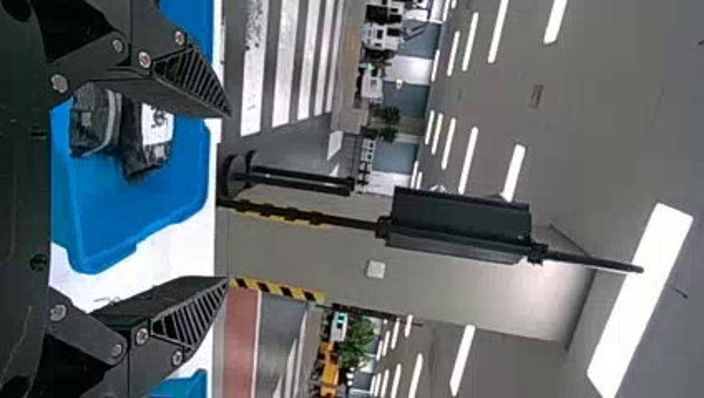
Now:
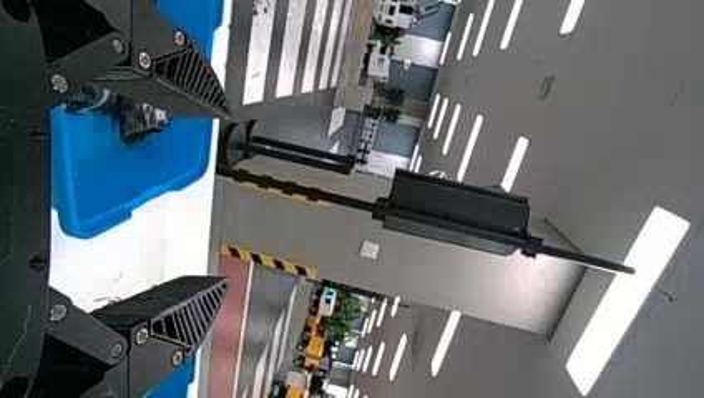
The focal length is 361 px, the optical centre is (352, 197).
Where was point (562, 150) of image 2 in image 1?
[558, 155]
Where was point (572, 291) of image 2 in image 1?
[584, 295]
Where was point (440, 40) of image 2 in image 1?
[430, 58]
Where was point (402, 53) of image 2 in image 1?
[394, 74]
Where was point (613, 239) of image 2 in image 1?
[619, 240]
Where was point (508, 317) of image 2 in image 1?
[523, 328]
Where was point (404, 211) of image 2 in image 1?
[407, 228]
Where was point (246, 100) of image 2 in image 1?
[244, 131]
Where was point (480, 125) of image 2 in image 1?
[476, 137]
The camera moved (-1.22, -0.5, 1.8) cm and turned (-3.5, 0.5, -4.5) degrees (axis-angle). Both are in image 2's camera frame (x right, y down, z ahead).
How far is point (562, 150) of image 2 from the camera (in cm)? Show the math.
In image 1: (558, 155)
Lens distortion: small
With the camera's turn undone = (558, 155) rotated by (3.5, -0.5, 4.5) degrees = (559, 149)
Disparity in x = 559 - 562 = -3 px, too small to triangulate
Depth by eye ≈ 339.3 cm
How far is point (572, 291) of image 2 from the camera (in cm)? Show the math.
In image 1: (584, 295)
Lens distortion: small
With the camera's turn undone = (584, 295) rotated by (3.5, -0.5, 4.5) degrees = (569, 289)
Disparity in x = 569 - 572 = -3 px, too small to triangulate
Depth by eye ≈ 261.7 cm
